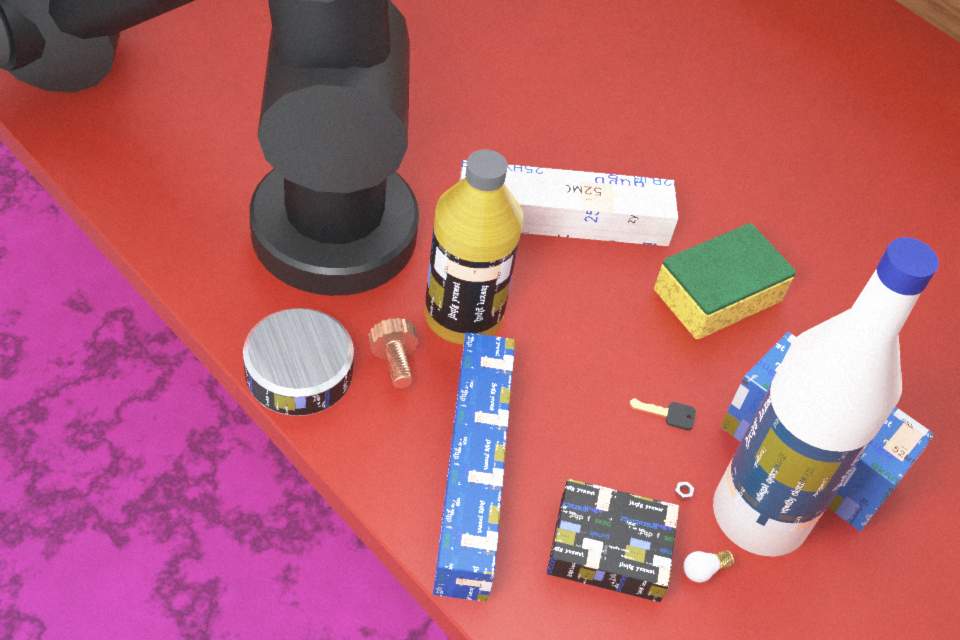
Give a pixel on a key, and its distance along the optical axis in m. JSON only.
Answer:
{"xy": [671, 413], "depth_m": 0.976}

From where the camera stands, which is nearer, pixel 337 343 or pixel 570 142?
pixel 337 343

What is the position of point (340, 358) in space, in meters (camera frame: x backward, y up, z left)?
(-0.935, -0.030, 0.108)

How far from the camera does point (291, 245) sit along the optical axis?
1.000m

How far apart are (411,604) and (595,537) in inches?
31.52

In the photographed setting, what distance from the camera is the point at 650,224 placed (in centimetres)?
107.0

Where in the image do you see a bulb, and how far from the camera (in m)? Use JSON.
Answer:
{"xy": [706, 564], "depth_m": 0.875}

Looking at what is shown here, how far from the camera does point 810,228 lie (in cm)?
112.6

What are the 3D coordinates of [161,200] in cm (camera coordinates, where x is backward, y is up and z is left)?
(-106.2, 10.5, 27.9)

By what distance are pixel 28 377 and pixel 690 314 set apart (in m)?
1.131

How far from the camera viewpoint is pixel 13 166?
2024mm

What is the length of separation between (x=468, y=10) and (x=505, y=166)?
1.448 feet

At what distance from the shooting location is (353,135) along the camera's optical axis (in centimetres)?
88.5

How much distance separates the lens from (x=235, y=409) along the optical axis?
5.834 ft

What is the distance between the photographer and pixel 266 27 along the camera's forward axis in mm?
1218

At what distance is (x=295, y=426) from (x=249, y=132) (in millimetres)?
327

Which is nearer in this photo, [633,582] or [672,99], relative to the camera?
[633,582]

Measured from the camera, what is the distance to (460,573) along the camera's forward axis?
830mm

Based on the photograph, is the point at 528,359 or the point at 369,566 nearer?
the point at 528,359
